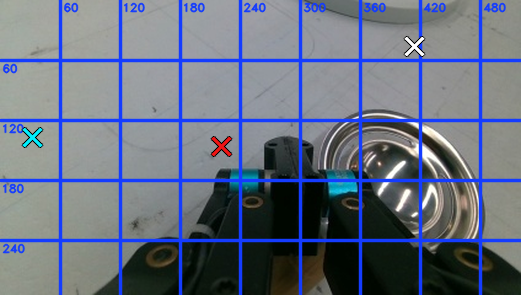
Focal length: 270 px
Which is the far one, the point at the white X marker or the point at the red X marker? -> The point at the white X marker.
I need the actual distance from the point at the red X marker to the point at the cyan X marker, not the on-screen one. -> 85 millimetres.
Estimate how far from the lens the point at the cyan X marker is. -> 119 millimetres.
